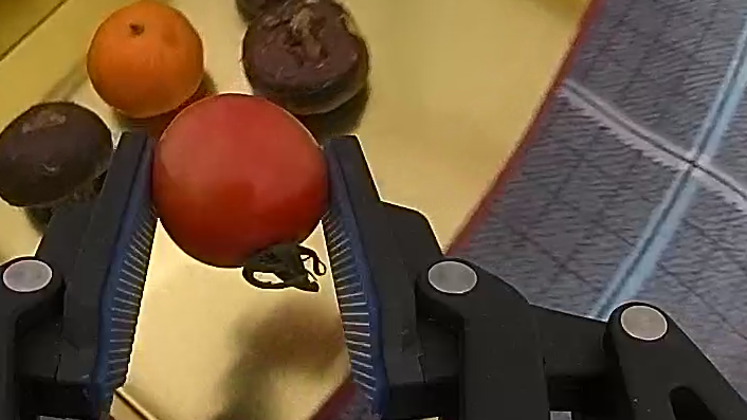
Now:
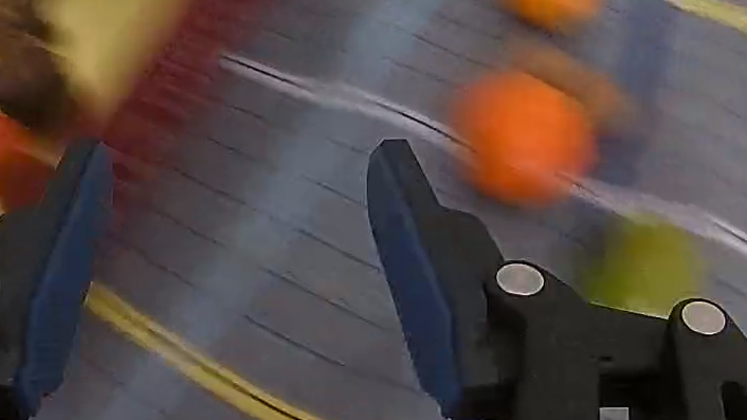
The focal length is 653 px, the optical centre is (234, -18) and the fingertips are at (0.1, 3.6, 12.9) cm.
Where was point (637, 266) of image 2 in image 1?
out of view
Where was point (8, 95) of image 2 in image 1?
[289, 80]
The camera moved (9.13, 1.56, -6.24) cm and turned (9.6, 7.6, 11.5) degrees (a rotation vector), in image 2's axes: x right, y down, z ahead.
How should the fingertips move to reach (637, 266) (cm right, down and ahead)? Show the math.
Same point in image 1: out of view, so can't triangulate
Depth by eye ≈ 13.8 cm
Right of the camera ≈ 10.8 cm
Down from the camera ≈ 7.6 cm
From the fingertips = (right, down, depth) − fingertips = (10.8, 7.6, 13.8) − (0.1, 3.6, 12.9) = (10.7, 4.0, 0.9) cm
Would closing now pinch that exact spot? no
